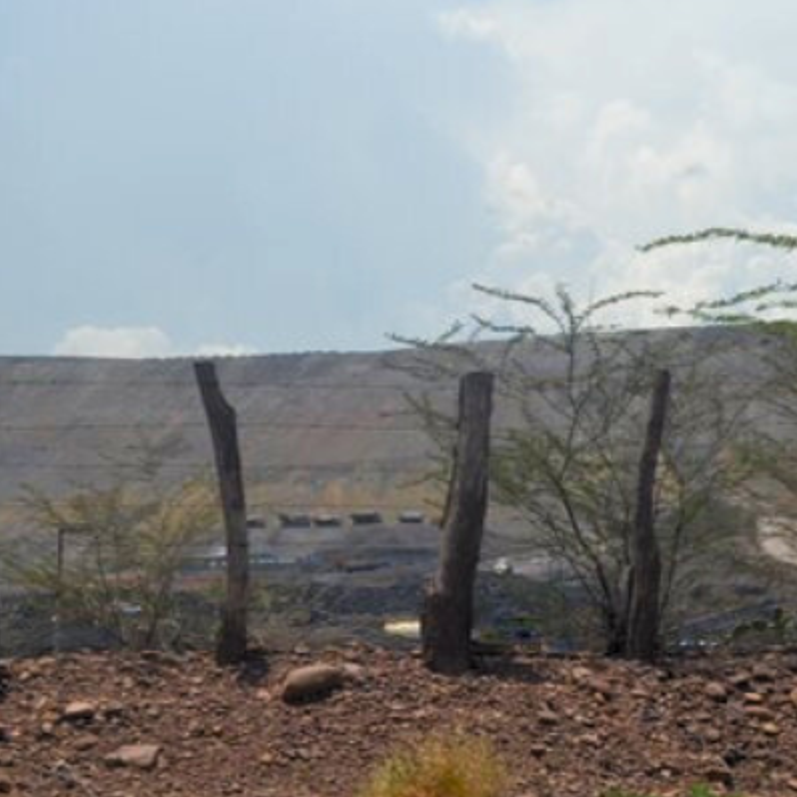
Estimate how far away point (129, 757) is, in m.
7.793
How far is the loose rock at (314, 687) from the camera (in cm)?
850.0
